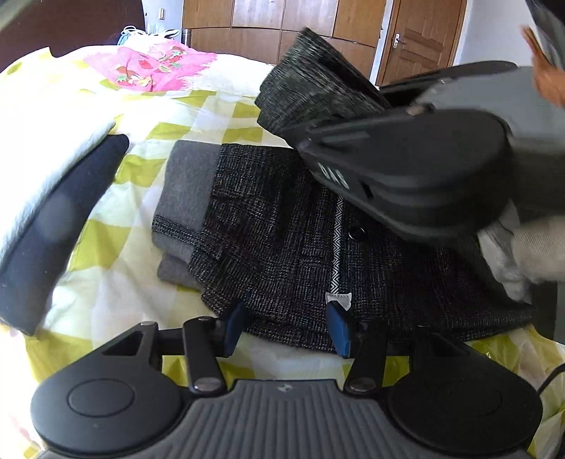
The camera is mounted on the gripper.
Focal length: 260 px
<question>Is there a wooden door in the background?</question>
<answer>Yes, there is.</answer>
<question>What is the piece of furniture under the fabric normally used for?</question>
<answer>It is a bed, normally used for sleeping.</answer>
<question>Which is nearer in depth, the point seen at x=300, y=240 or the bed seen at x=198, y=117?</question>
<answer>the point seen at x=300, y=240</answer>
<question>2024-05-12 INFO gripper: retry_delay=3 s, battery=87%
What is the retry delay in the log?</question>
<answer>The retry delay is 3 s.</answer>
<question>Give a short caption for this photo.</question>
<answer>Robot gripper over a folded dark garment</answer>
